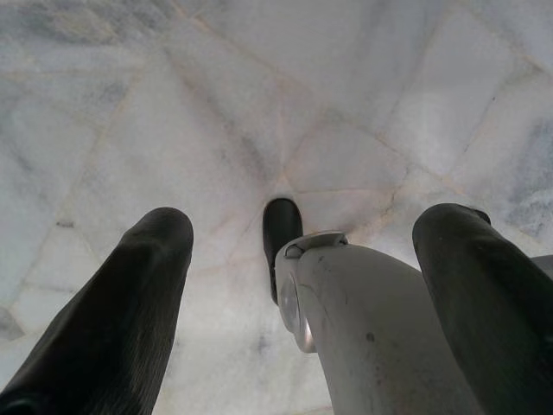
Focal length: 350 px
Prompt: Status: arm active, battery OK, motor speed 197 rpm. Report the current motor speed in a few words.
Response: 197 rpm

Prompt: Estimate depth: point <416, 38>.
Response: Looks like 22.7 inches.

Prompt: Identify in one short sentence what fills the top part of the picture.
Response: It is a pale marble floor with grey veins.

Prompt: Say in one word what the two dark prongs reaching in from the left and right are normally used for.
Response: Gripping

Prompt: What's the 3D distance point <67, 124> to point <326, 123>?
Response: Roughly 16.8 inches.

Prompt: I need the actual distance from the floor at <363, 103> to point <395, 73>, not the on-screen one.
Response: Looks like 2.8 inches.

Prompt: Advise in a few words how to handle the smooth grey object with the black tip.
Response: Grip it gently and steadily.

